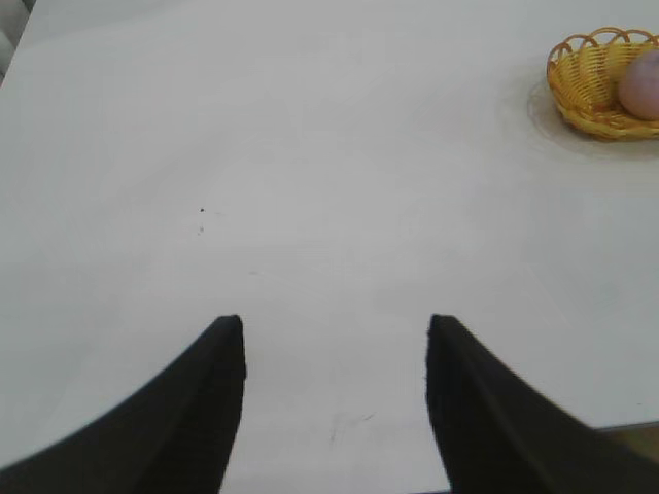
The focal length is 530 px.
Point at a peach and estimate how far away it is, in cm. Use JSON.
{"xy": [643, 85], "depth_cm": 43.1}
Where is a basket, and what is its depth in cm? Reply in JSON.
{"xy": [582, 87], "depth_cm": 47.4}
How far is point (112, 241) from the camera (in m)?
0.421
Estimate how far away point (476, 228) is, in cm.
41.0
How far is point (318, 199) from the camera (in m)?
0.437
